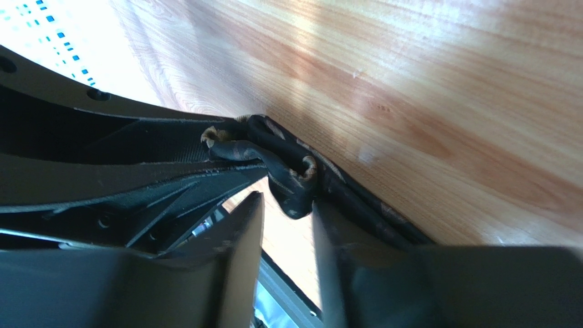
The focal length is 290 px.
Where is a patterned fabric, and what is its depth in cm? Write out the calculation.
Position in the image: (306, 178)
Endpoints: (294, 219), (335, 165)
Size in the image = √((335 − 294)² + (219 − 165)²) = 68 px
Actual size ≈ 3.3 cm
Distance = focal length × actual size ÷ size in the image = 290 × 3.3 ÷ 68 = 14.1 cm
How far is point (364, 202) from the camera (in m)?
0.126
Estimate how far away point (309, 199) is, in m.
0.134
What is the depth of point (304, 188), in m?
0.130
